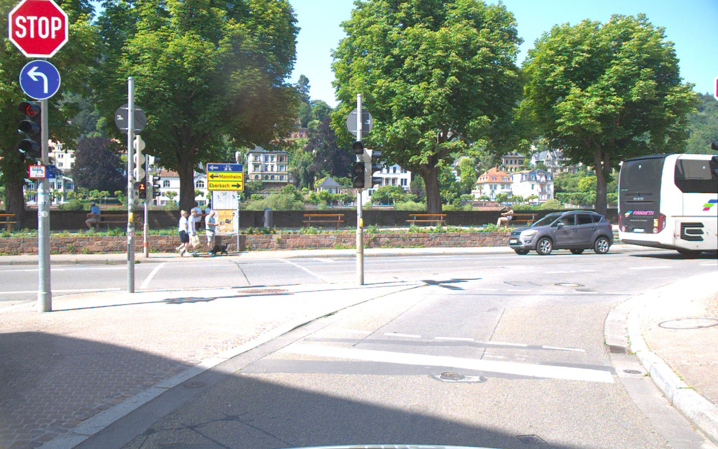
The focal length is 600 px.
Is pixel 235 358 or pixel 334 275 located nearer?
pixel 235 358

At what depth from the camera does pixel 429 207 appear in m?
35.8

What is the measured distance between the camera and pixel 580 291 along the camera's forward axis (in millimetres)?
13307

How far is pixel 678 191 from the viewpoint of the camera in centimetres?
2069

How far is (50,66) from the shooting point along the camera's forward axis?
9.58m

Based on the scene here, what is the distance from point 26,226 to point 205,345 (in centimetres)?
2617

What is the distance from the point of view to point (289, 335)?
8.16 metres

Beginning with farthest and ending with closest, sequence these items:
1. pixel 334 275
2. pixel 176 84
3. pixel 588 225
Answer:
pixel 176 84
pixel 588 225
pixel 334 275

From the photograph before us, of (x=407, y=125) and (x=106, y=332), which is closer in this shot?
(x=106, y=332)

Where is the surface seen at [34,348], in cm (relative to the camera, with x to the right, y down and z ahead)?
(-380, 140, 693)

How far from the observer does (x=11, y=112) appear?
24988 millimetres

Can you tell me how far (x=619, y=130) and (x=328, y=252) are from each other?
71.0 feet

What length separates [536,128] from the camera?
4183 cm

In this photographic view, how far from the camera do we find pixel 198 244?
23.1m

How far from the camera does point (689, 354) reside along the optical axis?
22.2 feet

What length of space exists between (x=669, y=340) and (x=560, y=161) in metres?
39.6

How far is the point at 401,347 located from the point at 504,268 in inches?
430

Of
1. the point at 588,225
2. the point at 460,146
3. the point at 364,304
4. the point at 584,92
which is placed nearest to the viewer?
the point at 364,304

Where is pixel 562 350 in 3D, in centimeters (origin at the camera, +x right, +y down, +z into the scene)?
(247, 154, 753)

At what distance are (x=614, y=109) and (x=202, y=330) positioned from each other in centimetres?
3365

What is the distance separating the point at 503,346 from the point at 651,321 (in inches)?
128

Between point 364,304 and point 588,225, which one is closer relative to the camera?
point 364,304

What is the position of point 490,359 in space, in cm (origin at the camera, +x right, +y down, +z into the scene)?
(146, 154, 702)
